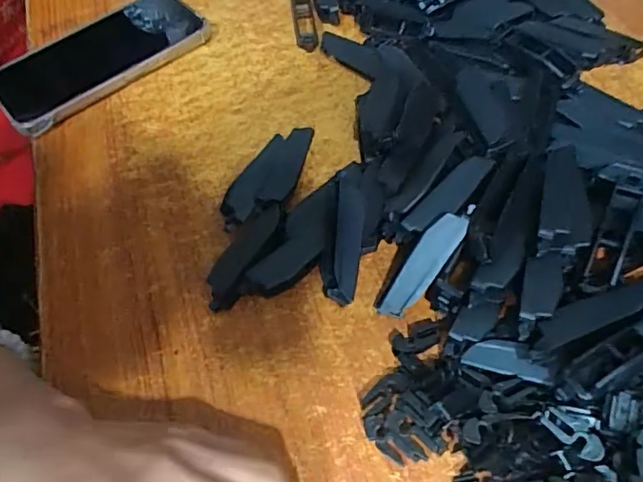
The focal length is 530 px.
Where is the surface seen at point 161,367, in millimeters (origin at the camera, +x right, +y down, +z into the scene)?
(-86, 68, 292)

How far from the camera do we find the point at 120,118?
0.401 meters

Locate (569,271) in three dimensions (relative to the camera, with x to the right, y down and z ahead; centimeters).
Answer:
(12.8, 1.6, 27.4)

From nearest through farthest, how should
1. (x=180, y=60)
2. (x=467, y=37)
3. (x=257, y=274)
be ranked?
1. (x=257, y=274)
2. (x=467, y=37)
3. (x=180, y=60)

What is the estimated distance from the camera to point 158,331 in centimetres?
30.4

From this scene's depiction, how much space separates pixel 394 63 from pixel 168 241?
192mm

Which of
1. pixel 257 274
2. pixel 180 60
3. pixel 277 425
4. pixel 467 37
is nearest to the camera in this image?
pixel 277 425

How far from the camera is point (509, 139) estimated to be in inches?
12.02

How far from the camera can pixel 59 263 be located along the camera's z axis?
1.080 feet

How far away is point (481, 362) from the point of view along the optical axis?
10.50 inches

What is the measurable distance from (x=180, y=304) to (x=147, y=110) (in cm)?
16.8

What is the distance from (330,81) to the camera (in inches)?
15.95

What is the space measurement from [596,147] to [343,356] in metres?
0.205

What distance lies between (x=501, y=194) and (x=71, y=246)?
0.258 meters

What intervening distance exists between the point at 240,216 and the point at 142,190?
3.20 inches

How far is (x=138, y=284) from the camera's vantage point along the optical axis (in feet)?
1.052

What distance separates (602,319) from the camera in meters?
0.254

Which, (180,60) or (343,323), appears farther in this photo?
(180,60)

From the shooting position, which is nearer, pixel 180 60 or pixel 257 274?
pixel 257 274

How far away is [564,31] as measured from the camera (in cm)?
40.0

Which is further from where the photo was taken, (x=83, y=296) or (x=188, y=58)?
(x=188, y=58)

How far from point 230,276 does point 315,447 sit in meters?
0.101

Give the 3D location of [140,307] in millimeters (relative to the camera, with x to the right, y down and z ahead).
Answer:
(-105, 38, 314)
